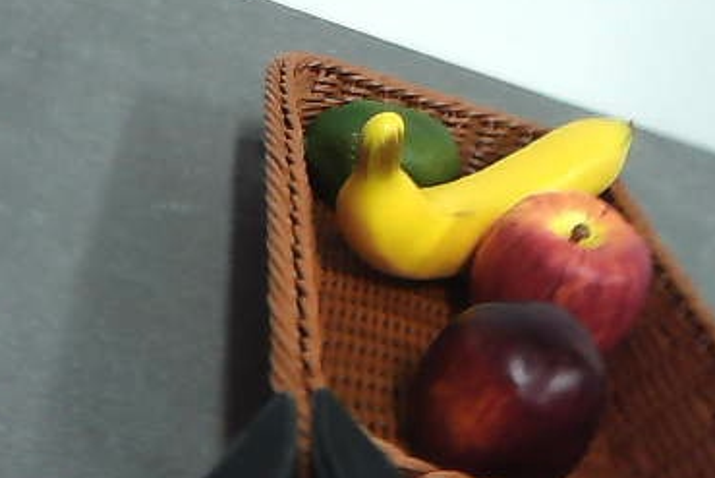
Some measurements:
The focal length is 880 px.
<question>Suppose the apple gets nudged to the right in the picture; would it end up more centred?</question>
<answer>no</answer>
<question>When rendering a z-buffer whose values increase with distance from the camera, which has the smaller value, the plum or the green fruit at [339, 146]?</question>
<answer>the plum</answer>
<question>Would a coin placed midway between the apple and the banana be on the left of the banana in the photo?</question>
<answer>no</answer>
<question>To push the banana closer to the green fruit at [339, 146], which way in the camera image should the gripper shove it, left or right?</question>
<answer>left</answer>
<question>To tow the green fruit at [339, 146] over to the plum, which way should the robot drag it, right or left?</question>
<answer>right</answer>
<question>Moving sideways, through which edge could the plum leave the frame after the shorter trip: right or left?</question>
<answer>right</answer>
